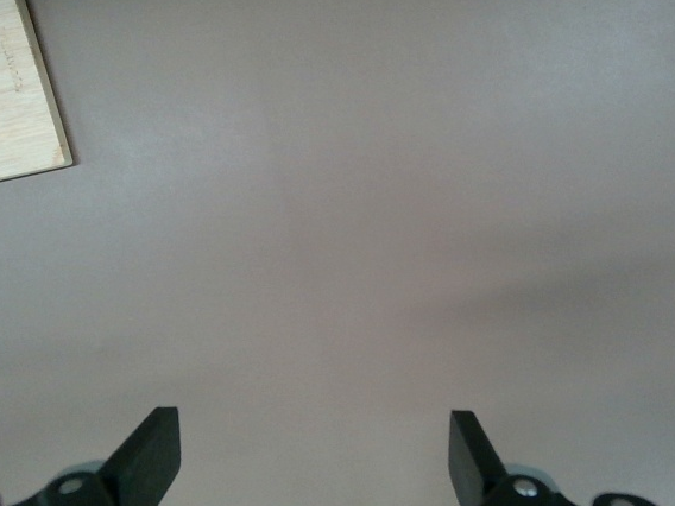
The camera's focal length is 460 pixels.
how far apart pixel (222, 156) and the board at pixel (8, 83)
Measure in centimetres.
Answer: Around 24.8 cm
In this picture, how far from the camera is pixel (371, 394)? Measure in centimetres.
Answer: Around 59.6 cm
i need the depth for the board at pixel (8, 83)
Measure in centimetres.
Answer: Around 52.3 cm
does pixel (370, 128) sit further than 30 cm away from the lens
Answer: Yes
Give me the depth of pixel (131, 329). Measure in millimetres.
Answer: Around 589 mm
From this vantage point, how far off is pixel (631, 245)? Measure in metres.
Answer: Around 0.552 m
